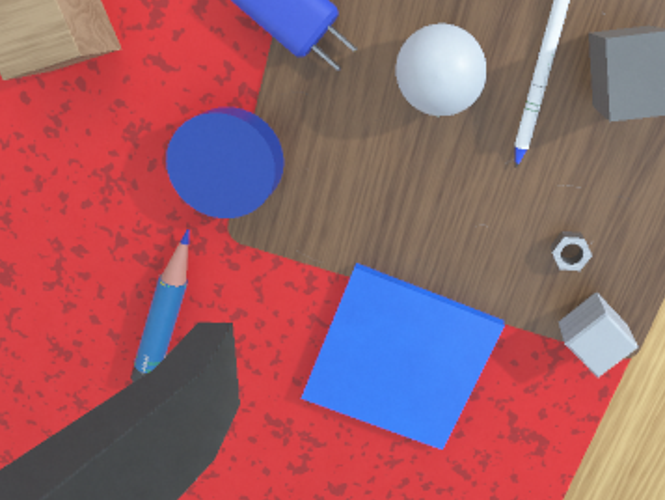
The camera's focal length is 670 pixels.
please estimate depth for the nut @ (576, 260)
about 36.1 cm
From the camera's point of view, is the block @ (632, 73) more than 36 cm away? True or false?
false
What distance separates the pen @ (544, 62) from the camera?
about 32.4 cm
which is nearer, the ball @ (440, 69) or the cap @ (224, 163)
the ball
